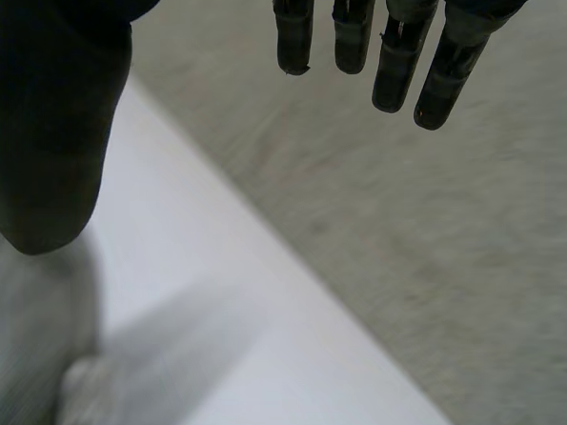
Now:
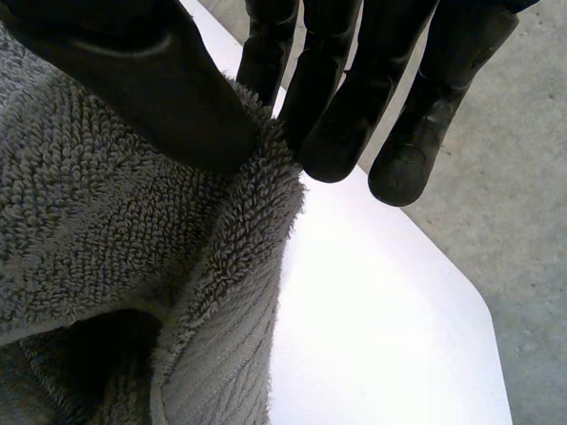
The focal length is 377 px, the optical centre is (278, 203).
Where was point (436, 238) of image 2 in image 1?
[415, 378]
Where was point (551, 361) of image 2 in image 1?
out of view
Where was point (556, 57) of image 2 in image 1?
[498, 236]
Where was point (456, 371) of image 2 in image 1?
out of view
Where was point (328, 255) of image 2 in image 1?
[316, 417]
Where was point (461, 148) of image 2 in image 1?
[431, 300]
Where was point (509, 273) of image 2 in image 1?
[482, 414]
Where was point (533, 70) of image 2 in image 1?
[482, 244]
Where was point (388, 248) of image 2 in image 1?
[369, 398]
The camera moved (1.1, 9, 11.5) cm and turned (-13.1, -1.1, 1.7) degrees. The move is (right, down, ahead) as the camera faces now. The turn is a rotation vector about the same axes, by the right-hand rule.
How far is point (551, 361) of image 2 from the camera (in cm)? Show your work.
Same point in image 1: out of view, so can't triangulate
Estimated depth ~ 59.7 cm
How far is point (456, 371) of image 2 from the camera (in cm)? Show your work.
Same point in image 1: out of view, so can't triangulate
Estimated depth ~ 37.6 cm
